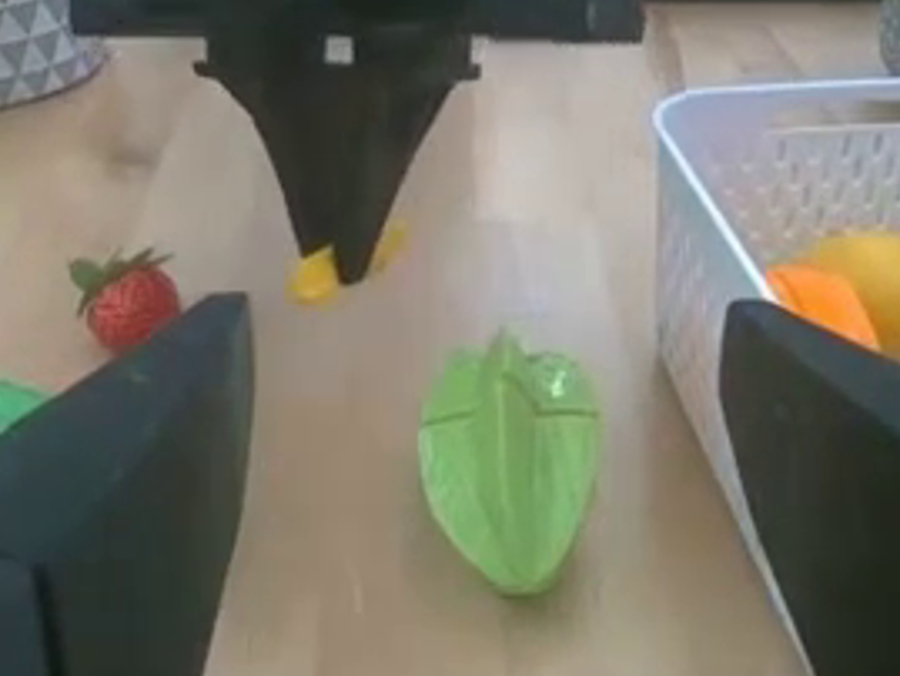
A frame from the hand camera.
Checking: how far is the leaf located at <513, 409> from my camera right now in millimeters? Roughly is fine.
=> ~295 mm
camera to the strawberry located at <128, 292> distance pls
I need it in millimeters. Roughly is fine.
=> ~364 mm
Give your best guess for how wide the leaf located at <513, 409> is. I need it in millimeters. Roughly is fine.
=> ~48 mm
